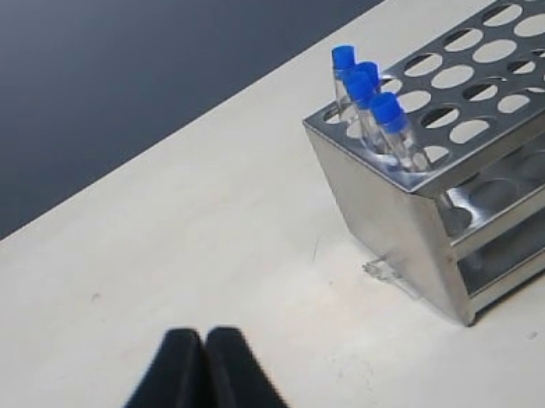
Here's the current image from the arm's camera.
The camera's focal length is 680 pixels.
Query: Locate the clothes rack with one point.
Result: Not in frame.
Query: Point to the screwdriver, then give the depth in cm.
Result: Screwdriver not found.
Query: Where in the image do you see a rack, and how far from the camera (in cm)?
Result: [406, 222], 33.6 centimetres
